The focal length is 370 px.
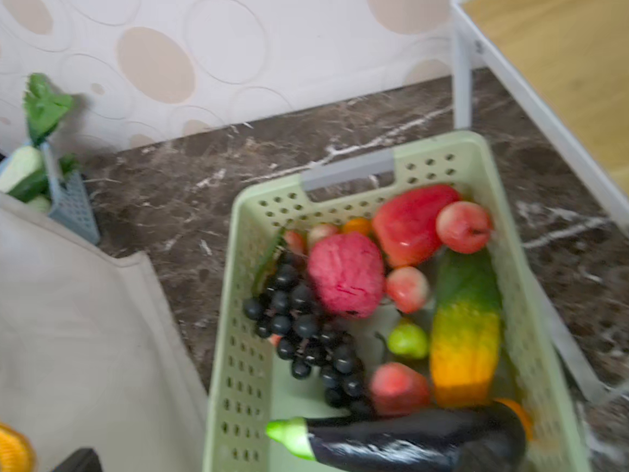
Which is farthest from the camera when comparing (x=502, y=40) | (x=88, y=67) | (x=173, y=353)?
(x=88, y=67)

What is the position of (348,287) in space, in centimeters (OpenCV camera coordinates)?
(2.6, 3.9, 28.9)

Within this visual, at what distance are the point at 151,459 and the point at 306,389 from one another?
0.133 m

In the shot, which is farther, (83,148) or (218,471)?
(83,148)

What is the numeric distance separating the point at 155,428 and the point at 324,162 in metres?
0.310

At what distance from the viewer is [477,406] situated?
0.226 meters

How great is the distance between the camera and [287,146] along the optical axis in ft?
1.545

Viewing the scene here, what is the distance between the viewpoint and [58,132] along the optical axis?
0.603 m

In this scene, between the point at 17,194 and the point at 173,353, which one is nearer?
the point at 173,353

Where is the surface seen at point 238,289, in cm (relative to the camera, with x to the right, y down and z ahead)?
(-6.6, 4.3, 30.8)

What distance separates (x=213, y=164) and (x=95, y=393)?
324 millimetres

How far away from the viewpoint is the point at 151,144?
1.885 ft

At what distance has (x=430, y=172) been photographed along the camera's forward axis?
1.022 ft

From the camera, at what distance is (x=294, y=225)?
368 mm

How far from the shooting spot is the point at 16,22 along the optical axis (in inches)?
17.62

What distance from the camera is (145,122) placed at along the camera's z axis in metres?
0.569

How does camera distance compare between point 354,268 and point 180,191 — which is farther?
point 180,191

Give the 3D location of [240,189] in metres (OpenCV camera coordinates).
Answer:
(-0.097, -0.054, 0.463)

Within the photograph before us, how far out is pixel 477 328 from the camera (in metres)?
0.256

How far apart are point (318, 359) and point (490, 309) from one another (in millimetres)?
125

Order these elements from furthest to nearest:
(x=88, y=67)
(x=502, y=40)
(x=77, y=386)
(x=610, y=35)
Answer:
1. (x=88, y=67)
2. (x=77, y=386)
3. (x=502, y=40)
4. (x=610, y=35)

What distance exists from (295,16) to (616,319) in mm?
397

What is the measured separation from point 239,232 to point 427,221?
0.521ft
